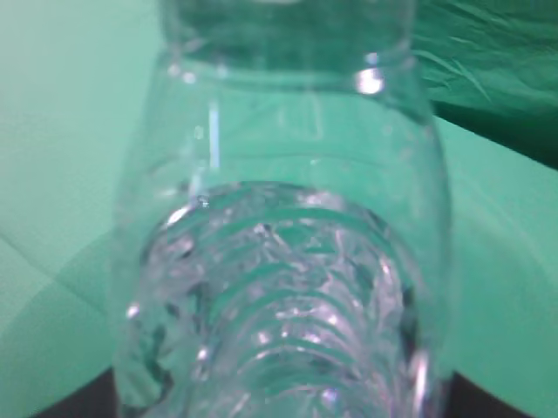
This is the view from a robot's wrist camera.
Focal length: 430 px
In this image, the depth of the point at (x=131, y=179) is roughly 0.31 m.
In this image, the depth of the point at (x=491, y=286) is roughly 0.29 m.
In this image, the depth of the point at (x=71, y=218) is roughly 0.28 m.
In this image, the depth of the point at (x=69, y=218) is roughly 0.28 m.
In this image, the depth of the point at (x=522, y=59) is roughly 0.40 m.
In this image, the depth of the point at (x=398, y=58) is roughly 0.45 m.
